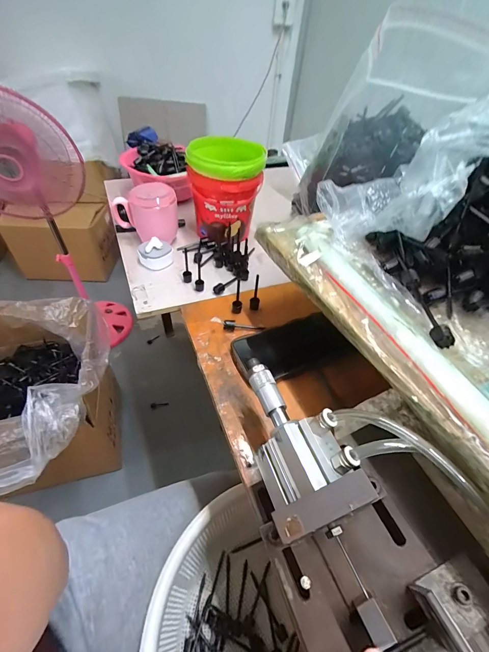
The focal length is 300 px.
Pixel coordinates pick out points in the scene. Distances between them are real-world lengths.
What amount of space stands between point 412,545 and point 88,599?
346 millimetres

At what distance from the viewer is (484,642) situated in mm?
194

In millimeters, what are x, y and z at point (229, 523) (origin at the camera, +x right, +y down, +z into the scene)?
(-24, 313, 471)

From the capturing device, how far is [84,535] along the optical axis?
1.241ft

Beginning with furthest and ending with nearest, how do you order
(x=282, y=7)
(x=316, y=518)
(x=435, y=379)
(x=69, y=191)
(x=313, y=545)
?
(x=282, y=7), (x=69, y=191), (x=313, y=545), (x=435, y=379), (x=316, y=518)

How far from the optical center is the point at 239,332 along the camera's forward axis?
0.42 meters

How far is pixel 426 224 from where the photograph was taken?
264 mm

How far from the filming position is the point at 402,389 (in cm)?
22.7

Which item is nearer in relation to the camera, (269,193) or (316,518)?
(316,518)

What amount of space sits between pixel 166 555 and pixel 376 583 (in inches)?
11.41

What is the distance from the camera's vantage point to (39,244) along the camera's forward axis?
4.424 feet

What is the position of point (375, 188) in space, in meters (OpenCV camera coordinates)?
(0.146, -0.153, 0.330)

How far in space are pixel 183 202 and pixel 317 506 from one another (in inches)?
25.73

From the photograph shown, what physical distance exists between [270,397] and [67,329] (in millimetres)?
723

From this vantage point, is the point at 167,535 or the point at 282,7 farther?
the point at 282,7

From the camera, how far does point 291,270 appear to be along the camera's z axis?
1.078 feet

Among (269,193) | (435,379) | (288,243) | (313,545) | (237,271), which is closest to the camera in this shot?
(435,379)

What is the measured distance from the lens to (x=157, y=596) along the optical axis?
36.6cm

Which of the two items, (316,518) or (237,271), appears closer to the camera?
(316,518)

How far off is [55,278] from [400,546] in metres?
1.71

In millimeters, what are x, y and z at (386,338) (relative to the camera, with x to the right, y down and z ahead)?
(118, 11, 247)

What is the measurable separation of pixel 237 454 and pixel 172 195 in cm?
42.4

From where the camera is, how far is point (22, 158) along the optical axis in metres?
0.82
